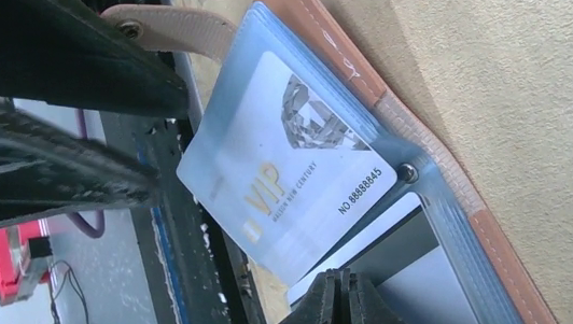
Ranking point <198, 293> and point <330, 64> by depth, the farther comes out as point <198, 293>.
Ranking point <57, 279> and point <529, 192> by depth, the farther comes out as point <57, 279>.
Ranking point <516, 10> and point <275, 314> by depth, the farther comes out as point <275, 314>.
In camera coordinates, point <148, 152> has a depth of 32.9 cm.
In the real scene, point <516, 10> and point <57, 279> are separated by 70.5 cm, point to point.
